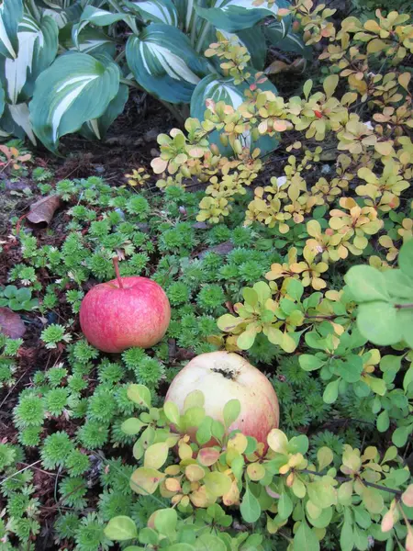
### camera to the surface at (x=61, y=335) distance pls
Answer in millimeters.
around 483 mm

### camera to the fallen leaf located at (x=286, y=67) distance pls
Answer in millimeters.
around 720 mm

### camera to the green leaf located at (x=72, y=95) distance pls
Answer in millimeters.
around 613 mm

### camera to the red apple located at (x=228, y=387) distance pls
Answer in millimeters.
around 403 mm

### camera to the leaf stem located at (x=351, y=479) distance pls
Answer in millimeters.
around 371 mm

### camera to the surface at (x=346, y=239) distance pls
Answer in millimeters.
around 442 mm

